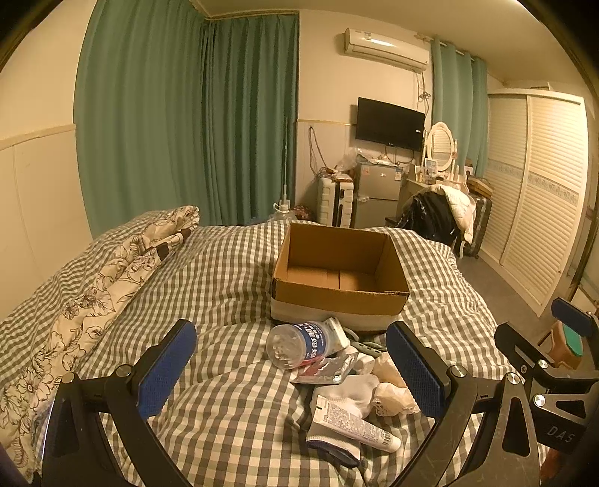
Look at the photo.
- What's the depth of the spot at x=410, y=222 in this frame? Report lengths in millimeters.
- 1260 millimeters
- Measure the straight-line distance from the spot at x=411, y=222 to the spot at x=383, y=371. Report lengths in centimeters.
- 125.1 centimeters
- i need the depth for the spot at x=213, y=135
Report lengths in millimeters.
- 1957 millimeters
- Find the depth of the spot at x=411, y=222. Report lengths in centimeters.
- 126.0 centimeters
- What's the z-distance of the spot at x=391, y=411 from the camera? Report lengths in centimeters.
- 18.8 centimeters
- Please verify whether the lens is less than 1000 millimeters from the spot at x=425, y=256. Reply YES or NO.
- YES
